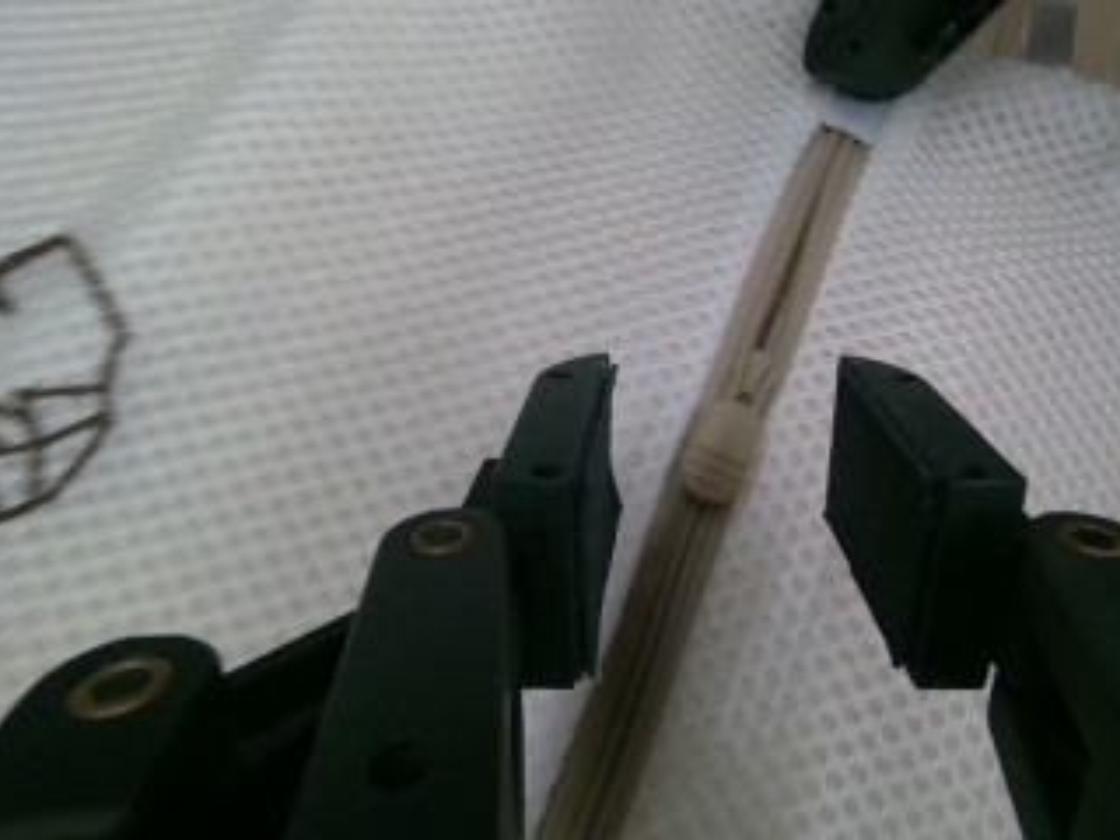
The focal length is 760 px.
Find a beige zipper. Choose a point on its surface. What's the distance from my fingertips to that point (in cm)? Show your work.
Where the fingertips would meet: pixel (740, 434), depth ≈ 11.2 cm
Beige zipper: pixel (596, 775), depth ≈ 11.5 cm
Ahead = object depth - fingertip depth = 11.5 - 11.2 = 0.3 cm
Right of the fingertips ≈ -2.1 cm
Down from the fingertips ≈ 5.2 cm
Total distance = sqrt(ahead^2 + right^2 + down^2) = sqrt(0.3^2 + (-2.1)^2 + 5.2^2) = 5.6 cm
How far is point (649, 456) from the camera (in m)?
0.132
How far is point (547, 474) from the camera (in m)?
0.078
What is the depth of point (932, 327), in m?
0.150
